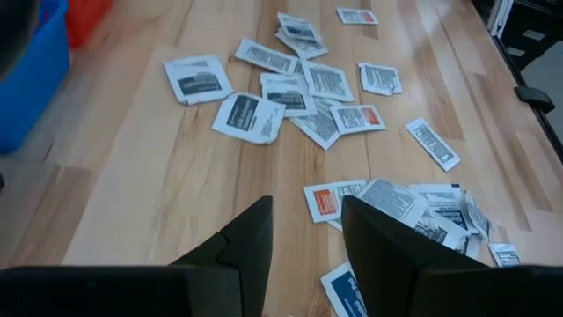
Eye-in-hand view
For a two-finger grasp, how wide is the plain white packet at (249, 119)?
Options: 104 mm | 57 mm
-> 57 mm
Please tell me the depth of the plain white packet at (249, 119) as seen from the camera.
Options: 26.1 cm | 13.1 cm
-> 26.1 cm
